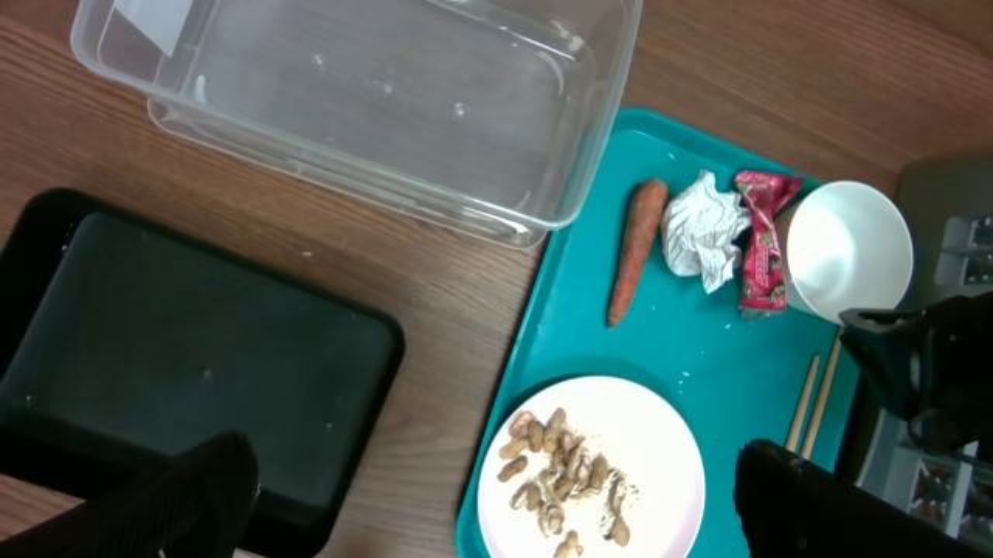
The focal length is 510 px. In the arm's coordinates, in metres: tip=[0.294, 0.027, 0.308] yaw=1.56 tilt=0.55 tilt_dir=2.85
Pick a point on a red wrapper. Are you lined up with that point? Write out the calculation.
Red wrapper: at (767, 188)
Where the gripper would land: (429, 347)
Error right in the image ≈ 0.278 m
Error up in the image ≈ 0.135 m
Image right, in the arm's axes = (cos(yaw), sin(yaw)) = (cos(1.56), sin(1.56)) = (0.011, 1.000)
Image up, in the arm's axes = (-sin(yaw), cos(yaw)) = (-1.000, 0.011)
Move = error right * image right + error up * image up = 0.278 * (0.011, 1.000) + 0.135 * (-1.000, 0.011) = (-0.132, 0.279) m
Goal = tip + move = (0.294, 0.027) + (-0.132, 0.279) = (0.162, 0.306) m
Distance to move = sqrt((-0.132)^2 + 0.279^2) = 0.309 m
Lined up (within 0.02 m)? 0.309 >= 0.02, so no
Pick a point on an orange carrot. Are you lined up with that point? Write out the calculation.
Orange carrot: at (649, 199)
Where the gripper would land: (429, 347)
Error right in the image ≈ 0.174 m
Error up in the image ≈ 0.122 m
Image right, in the arm's axes = (cos(yaw), sin(yaw)) = (cos(1.56), sin(1.56)) = (0.011, 1.000)
Image up, in the arm's axes = (-sin(yaw), cos(yaw)) = (-1.000, 0.011)
Move = error right * image right + error up * image up = 0.174 * (0.011, 1.000) + 0.122 * (-1.000, 0.011) = (-0.120, 0.175) m
Goal = tip + move = (0.294, 0.027) + (-0.120, 0.175) = (0.174, 0.202) m
Distance to move = sqrt((-0.120)^2 + 0.175^2) = 0.212 m
Lined up (within 0.02 m)? 0.212 >= 0.02, so no
